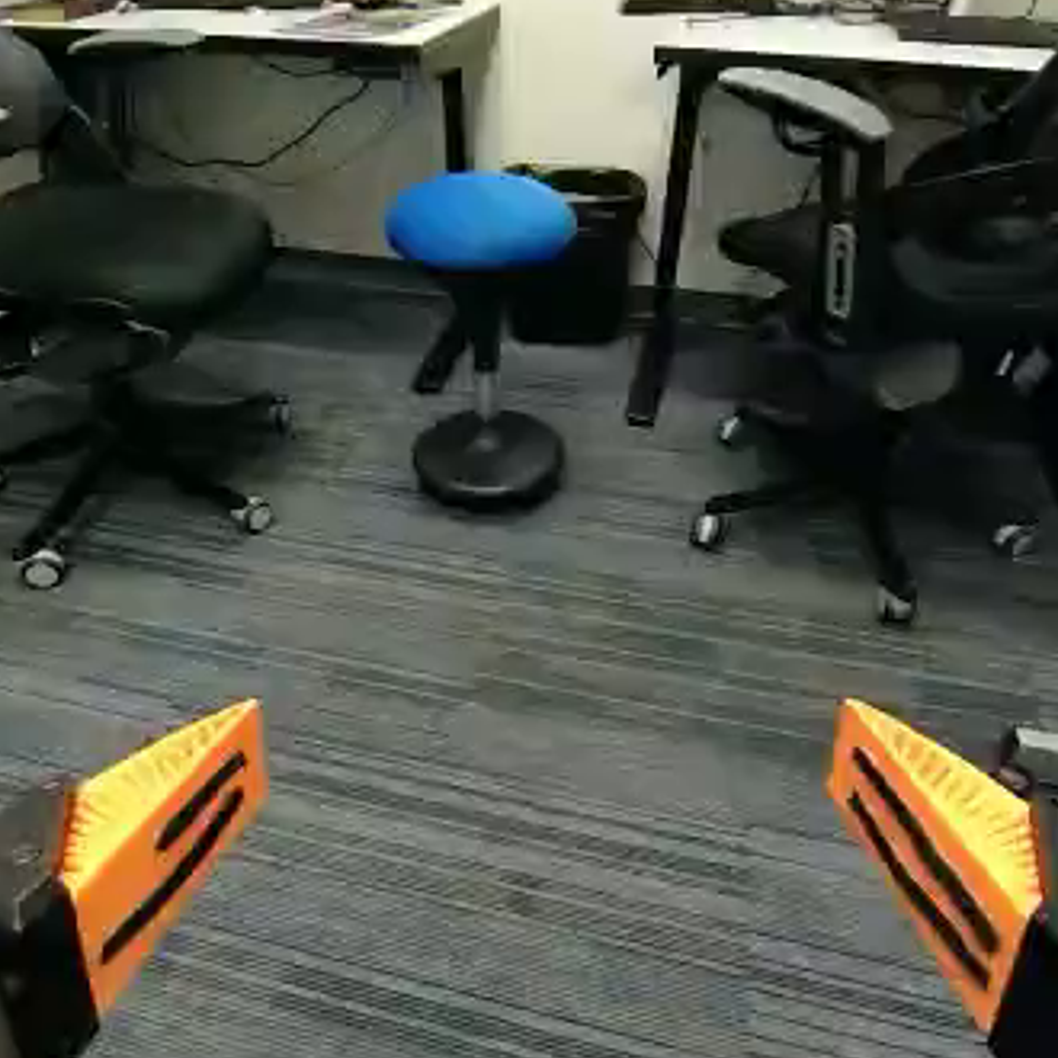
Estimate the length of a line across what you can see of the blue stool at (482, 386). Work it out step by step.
Physical span ≈ 59.8 cm
Endpoints: (482, 174), (482, 508)
Span in pixels = 508 − 174 = 334 px
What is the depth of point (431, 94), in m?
2.034
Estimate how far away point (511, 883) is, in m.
1.005
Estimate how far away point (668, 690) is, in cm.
124.6
